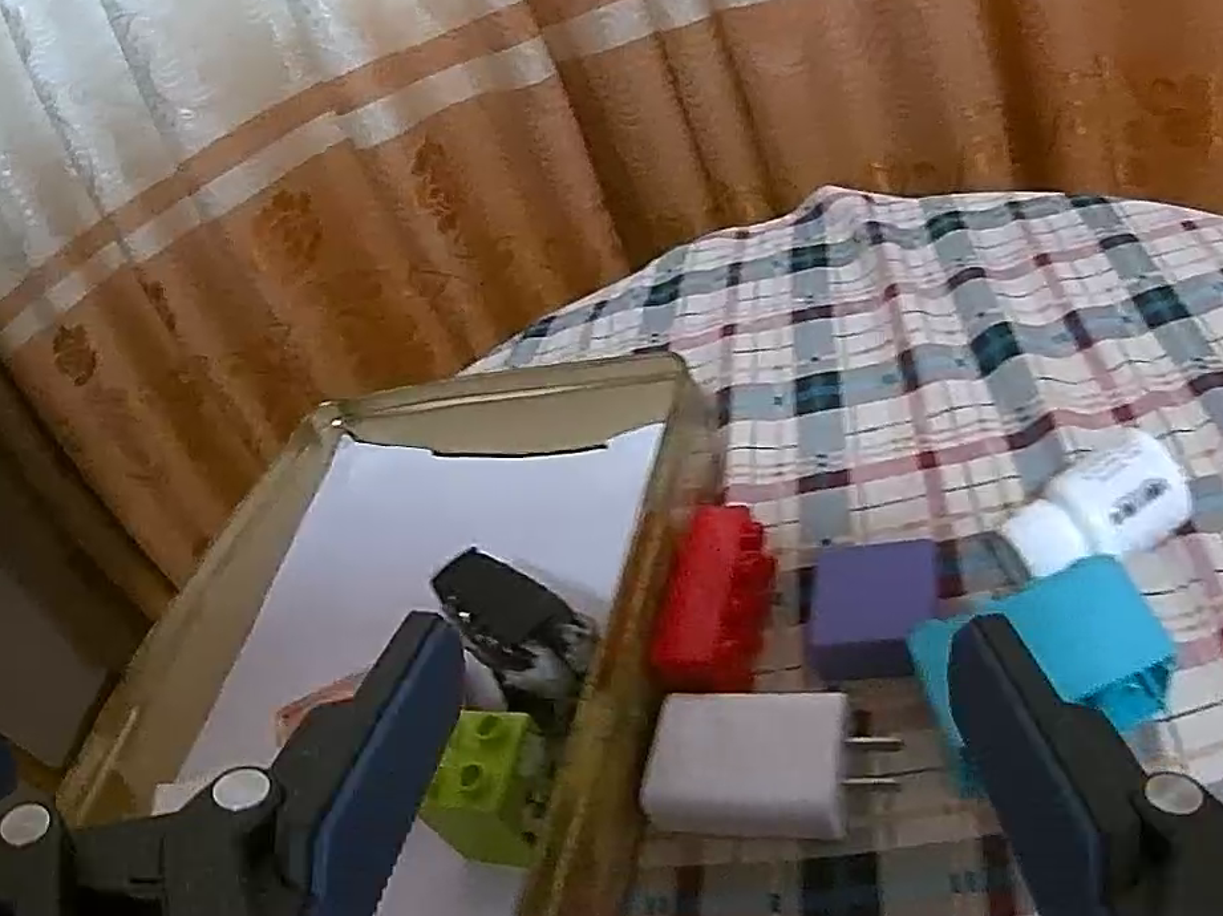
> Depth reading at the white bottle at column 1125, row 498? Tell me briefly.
Estimated at 21.2 cm.
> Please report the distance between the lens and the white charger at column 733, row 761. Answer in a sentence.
I'd estimate 20.3 cm.
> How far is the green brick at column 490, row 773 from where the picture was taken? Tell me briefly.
Close to 18.8 cm.
